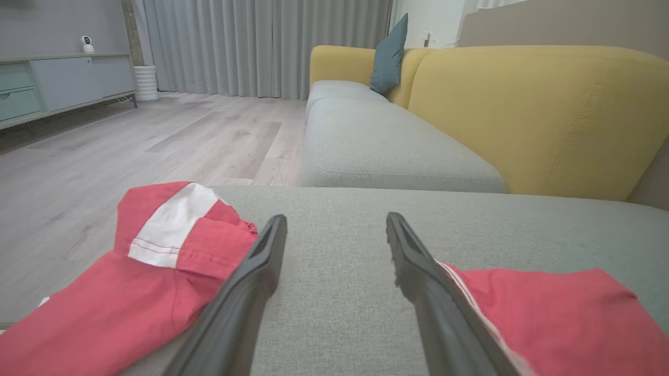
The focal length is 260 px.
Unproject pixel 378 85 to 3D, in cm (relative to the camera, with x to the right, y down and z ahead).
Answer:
(32.5, -75.9, 191.8)

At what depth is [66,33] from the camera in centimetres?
203.9

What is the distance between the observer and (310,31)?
3.32 metres

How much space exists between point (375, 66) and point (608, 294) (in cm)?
205.3

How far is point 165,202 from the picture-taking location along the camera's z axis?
0.25 m

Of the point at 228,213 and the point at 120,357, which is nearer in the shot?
the point at 120,357

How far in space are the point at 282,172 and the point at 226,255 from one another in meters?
1.22

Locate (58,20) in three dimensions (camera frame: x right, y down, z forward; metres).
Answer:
(-2.243, -1.375, 1.961)

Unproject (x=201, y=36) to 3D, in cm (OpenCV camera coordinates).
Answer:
(-169.4, -192.4, 325.9)

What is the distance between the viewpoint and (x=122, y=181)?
1178 mm

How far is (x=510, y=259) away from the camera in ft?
0.99

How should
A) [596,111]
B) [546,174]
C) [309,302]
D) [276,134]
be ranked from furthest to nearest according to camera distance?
[276,134], [546,174], [596,111], [309,302]

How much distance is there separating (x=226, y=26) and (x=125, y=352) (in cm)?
390.5

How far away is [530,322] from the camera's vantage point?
19.5cm

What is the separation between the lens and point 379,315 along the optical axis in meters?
0.23

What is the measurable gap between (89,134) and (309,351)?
2340 millimetres

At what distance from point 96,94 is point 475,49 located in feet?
8.85

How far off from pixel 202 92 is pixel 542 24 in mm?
3738

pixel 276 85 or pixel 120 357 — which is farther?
pixel 276 85

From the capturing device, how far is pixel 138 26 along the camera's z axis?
2.94 metres

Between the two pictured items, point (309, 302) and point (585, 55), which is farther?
point (585, 55)

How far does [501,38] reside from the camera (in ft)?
4.10

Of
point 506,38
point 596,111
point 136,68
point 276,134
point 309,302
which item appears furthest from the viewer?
point 136,68
